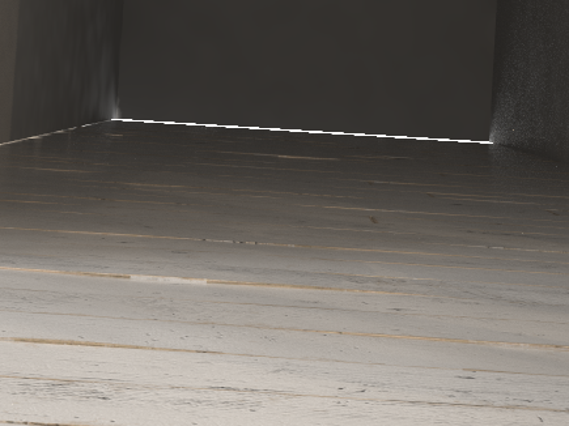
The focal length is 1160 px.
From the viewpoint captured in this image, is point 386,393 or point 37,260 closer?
point 386,393

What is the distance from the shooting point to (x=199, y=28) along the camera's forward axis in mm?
8085

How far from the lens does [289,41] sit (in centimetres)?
810

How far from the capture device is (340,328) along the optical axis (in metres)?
1.59

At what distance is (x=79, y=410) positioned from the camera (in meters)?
1.14

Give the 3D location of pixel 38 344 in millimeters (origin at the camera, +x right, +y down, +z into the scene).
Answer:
(-289, 152, 1393)

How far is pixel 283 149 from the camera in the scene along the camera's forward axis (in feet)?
18.6

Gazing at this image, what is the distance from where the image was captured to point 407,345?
59.8 inches

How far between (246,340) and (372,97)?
6.77 metres

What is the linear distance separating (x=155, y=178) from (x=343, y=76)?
4640mm

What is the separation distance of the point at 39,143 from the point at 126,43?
3.22 m

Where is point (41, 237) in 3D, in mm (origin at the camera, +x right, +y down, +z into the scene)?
(-468, 45, 2252)

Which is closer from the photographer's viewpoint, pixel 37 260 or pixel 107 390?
pixel 107 390

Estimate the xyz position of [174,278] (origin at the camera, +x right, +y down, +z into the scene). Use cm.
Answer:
(-18, 10, 188)

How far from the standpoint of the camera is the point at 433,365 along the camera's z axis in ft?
4.67

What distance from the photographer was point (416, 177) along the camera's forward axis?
174 inches

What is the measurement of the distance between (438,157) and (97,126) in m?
2.17

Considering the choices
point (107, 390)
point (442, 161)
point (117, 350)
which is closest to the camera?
point (107, 390)

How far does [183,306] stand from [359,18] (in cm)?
663

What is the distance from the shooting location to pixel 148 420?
1.12 m

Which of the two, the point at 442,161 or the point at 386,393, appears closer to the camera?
the point at 386,393

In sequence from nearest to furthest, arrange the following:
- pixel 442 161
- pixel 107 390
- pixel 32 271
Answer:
pixel 107 390, pixel 32 271, pixel 442 161

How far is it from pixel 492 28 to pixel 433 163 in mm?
3108
